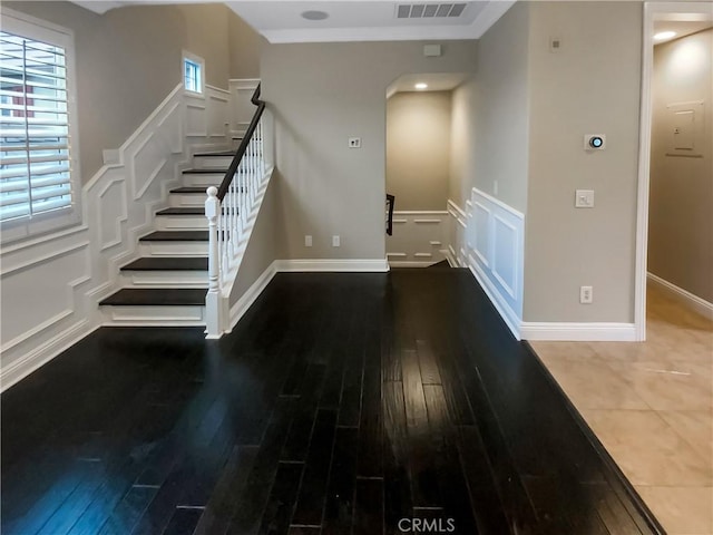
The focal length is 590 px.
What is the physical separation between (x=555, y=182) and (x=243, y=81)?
5.21 m

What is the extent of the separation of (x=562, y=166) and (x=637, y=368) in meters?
1.45

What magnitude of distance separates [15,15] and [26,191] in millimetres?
1044

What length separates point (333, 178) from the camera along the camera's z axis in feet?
21.2

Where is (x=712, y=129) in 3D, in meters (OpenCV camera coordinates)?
(2.84, -1.10, 4.68)

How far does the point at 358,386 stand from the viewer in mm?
3516

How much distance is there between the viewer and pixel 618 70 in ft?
13.2

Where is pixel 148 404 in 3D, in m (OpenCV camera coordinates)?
(-1.17, 0.77, 3.30)

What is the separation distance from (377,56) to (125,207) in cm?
301

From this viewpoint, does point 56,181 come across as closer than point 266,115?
Yes

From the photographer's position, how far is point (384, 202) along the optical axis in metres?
6.49

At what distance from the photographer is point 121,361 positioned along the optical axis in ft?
12.9

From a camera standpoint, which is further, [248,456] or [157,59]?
[157,59]

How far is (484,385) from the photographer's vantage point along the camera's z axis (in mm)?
3525

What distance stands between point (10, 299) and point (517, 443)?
119 inches

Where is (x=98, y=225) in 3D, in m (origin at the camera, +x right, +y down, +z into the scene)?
(-2.03, -0.33, 4.62)

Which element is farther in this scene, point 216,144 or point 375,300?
point 216,144

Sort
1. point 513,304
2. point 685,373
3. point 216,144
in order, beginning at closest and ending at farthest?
point 685,373 → point 513,304 → point 216,144

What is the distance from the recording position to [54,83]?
157 inches

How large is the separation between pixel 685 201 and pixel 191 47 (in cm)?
539

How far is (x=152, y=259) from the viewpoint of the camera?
5246 mm

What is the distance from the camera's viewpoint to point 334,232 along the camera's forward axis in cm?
660

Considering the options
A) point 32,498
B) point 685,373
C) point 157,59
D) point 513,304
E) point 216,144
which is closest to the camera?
point 32,498
